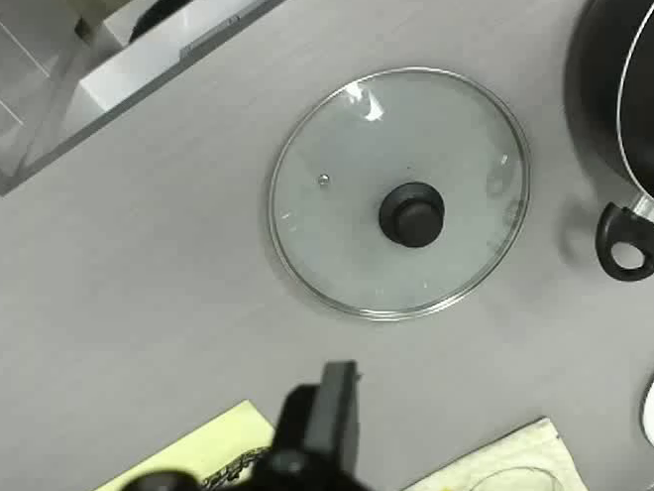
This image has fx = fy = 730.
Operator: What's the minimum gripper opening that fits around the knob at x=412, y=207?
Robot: 2 inches.
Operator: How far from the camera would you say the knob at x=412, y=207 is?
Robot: 26 inches.
